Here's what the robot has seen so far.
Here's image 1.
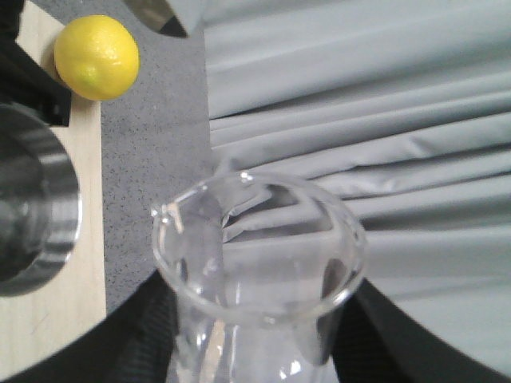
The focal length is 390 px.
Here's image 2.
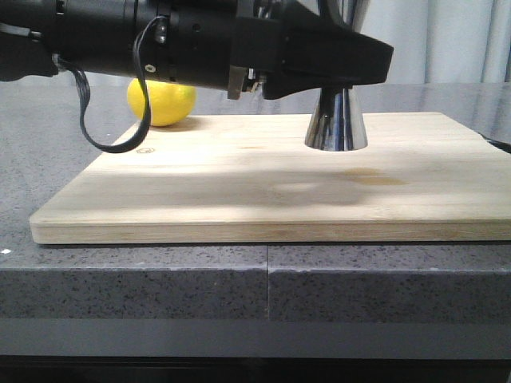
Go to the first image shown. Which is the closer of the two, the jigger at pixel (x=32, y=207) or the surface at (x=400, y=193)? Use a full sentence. Between the jigger at pixel (x=32, y=207) and the surface at (x=400, y=193), the one that comes first in depth is the jigger at pixel (x=32, y=207).
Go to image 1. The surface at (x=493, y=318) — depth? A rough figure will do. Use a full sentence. Measured from the camera, the surface at (x=493, y=318) is 59 cm away.
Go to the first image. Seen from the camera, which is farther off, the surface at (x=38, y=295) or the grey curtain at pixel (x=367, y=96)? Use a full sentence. Measured from the camera, the farther of the surface at (x=38, y=295) and the grey curtain at pixel (x=367, y=96) is the grey curtain at pixel (x=367, y=96).
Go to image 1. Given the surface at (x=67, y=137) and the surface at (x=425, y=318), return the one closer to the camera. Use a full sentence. Of the surface at (x=67, y=137) and the surface at (x=425, y=318), the shallower in depth is the surface at (x=67, y=137).
